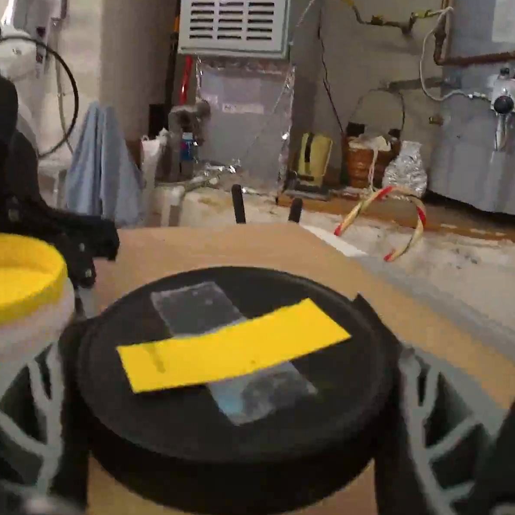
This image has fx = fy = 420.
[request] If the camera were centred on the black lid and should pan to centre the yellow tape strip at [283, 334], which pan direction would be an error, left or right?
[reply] left
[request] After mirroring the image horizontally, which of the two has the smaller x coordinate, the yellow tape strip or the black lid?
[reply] the yellow tape strip
